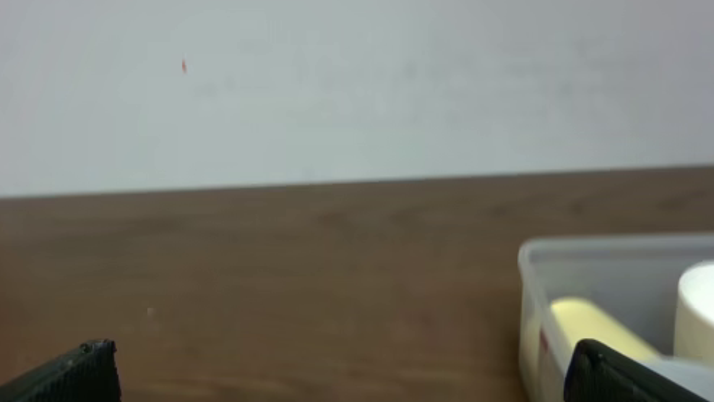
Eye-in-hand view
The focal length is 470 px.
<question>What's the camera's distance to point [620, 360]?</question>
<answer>It's roughly 3.3 in from the lens.</answer>
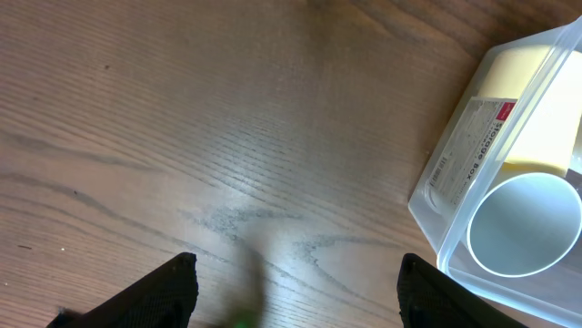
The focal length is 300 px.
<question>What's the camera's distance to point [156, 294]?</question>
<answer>It's roughly 2.9 in from the lens.</answer>
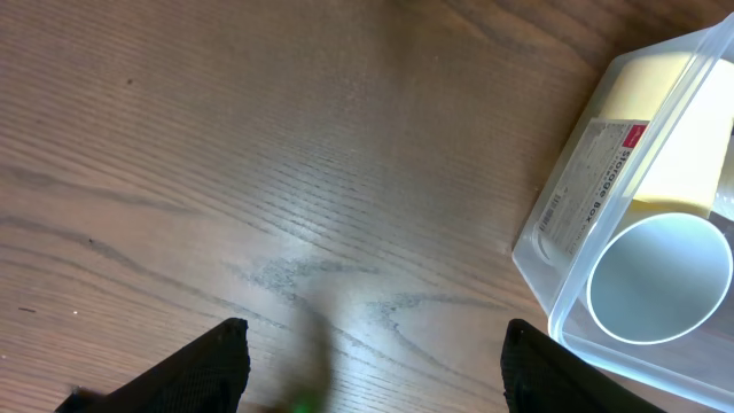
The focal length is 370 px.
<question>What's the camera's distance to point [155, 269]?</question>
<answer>It's roughly 11.6 in from the lens.</answer>
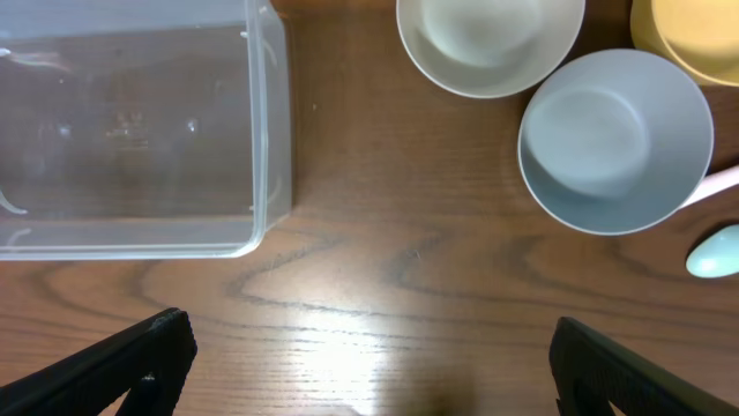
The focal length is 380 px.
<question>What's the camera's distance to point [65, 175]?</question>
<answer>It's roughly 13.1 in from the lens.</answer>
